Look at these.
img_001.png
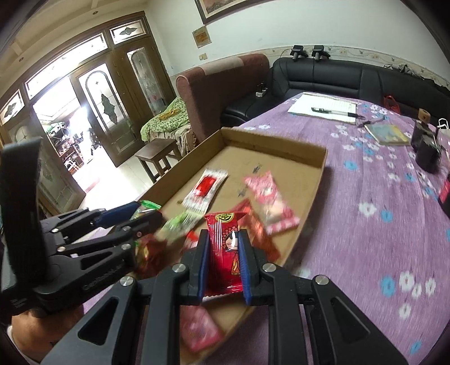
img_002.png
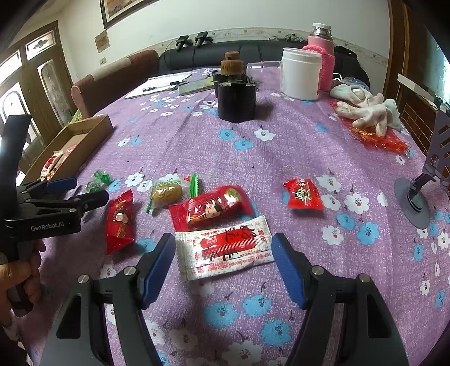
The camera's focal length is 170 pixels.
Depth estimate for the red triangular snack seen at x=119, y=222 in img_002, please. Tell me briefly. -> The depth is 5.2 in.
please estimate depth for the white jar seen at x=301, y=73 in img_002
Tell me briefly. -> Estimated at 9.8 in.
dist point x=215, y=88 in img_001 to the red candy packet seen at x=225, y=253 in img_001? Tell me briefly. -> About 52.7 in apart.
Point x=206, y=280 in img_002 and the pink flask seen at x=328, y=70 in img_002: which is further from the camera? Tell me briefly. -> That's the pink flask seen at x=328, y=70 in img_002.
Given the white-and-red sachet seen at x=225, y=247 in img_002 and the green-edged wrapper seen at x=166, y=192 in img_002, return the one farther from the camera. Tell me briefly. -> the green-edged wrapper
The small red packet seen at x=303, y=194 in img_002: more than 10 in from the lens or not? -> no
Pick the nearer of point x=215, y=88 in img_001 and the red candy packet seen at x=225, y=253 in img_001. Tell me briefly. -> The red candy packet seen at x=225, y=253 in img_001 is closest.
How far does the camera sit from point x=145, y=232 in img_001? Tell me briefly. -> Depth: 5.6 in.
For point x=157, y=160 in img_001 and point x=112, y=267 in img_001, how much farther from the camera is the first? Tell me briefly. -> By about 43.8 in.
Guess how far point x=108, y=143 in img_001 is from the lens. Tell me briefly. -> Somewhere near 93.6 in.
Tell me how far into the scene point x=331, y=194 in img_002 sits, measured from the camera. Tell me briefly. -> Maybe 5.8 in.
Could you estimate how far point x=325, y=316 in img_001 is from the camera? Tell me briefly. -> Looks like 1.6 in.
